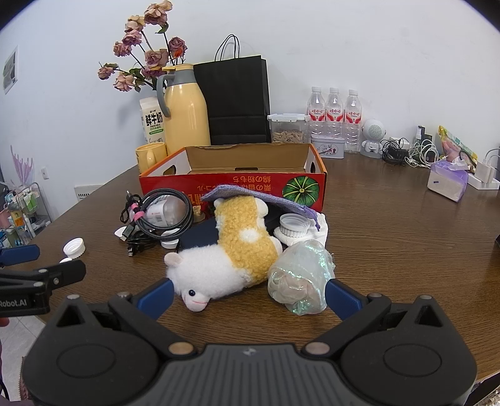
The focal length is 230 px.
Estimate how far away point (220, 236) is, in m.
0.246
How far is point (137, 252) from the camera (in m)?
0.313
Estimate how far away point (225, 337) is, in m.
0.195
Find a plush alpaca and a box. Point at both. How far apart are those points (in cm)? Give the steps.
Plush alpaca: at (203, 274), depth ~ 21.3 cm
Box: at (264, 175), depth ~ 35.5 cm
Gap in the image plane ~ 14.0 cm
Depth gap = 35.5 - 21.3 = 14.2 cm
Straight-line distance = sqrt(gap in the image plane**2 + depth gap**2) = sqrt(14.0**2 + 14.2**2) = 19.9 cm
